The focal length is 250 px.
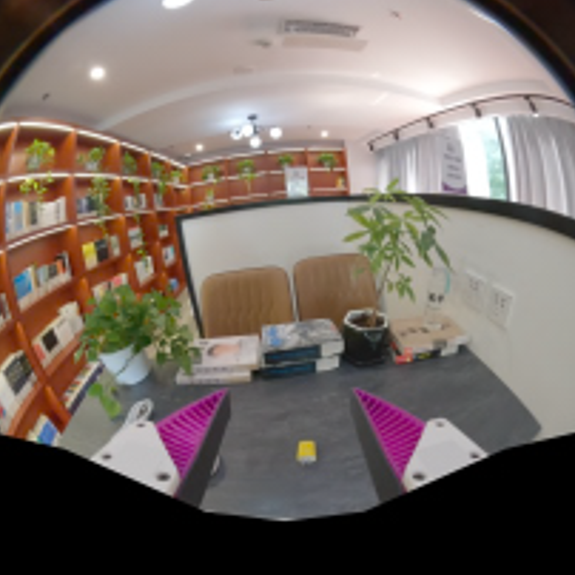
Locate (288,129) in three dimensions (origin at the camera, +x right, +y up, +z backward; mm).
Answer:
(29, 2566, -3452)

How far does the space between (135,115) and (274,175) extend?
3.244 metres

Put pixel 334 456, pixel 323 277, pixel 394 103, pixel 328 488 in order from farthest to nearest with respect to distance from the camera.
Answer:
pixel 394 103
pixel 323 277
pixel 334 456
pixel 328 488

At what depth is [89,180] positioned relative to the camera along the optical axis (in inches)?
62.04

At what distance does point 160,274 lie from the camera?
10.367 feet

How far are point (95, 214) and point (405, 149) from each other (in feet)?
13.407

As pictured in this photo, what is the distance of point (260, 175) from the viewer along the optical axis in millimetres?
4505

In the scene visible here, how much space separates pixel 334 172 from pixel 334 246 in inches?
138.98

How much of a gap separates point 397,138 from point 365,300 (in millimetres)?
3385

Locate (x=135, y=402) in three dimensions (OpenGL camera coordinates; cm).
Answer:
(-41.5, -31.1, -52.9)

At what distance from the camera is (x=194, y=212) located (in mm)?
1531

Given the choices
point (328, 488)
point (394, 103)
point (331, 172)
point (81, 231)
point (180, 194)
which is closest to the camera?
point (328, 488)

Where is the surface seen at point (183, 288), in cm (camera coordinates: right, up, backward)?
(-182.1, -1.5, -411.5)

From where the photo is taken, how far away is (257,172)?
14.719 feet

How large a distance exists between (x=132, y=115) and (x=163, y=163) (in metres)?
1.919

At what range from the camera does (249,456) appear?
0.392 m

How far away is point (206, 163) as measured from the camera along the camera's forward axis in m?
4.361

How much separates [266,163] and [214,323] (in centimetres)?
422.5

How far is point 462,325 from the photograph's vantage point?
0.627 metres

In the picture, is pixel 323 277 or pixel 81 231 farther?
pixel 81 231

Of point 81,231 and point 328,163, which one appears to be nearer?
point 81,231

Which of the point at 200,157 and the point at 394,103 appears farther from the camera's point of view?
the point at 200,157

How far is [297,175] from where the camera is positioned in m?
1.590
